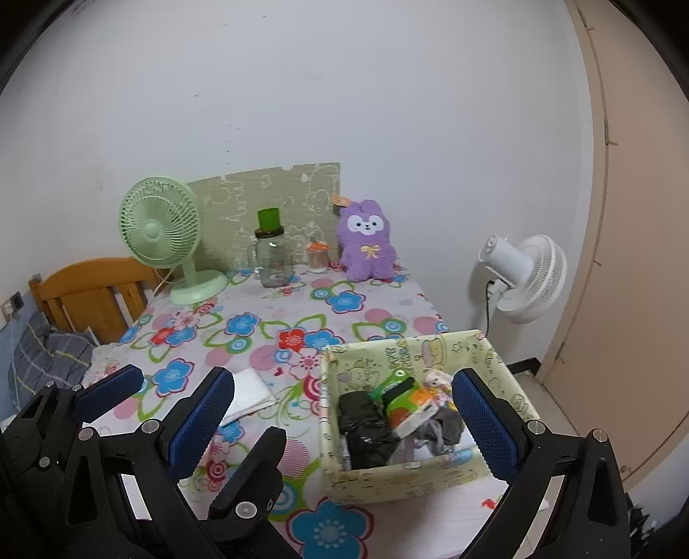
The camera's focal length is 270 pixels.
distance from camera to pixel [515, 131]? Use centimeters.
It's roughly 60.4cm from the lens.

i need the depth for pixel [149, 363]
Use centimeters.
It's roughly 39.2cm from the lens.

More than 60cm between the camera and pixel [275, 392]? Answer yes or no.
no

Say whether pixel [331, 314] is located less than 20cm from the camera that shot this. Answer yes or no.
no

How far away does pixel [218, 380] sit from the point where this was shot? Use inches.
Depth: 3.6in.

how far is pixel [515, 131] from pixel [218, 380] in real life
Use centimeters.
About 97.8cm.

